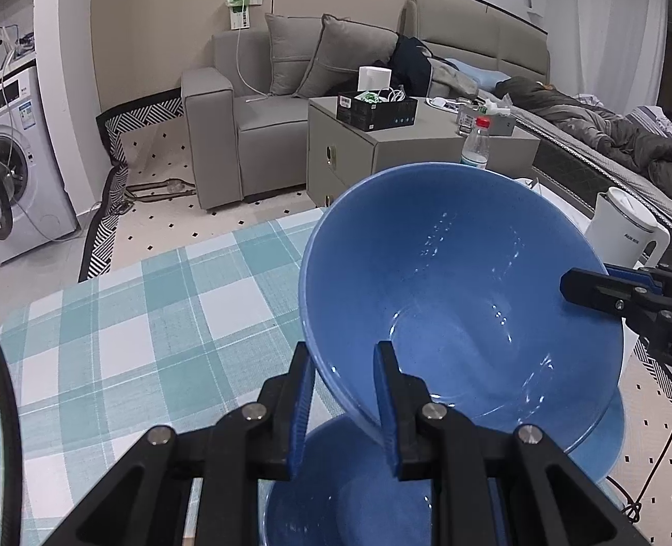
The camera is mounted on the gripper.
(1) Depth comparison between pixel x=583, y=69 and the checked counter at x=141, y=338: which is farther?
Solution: pixel x=583, y=69
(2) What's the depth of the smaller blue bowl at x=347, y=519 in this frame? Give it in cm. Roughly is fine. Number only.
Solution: 20
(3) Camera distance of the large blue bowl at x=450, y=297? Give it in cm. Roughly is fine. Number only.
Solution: 20
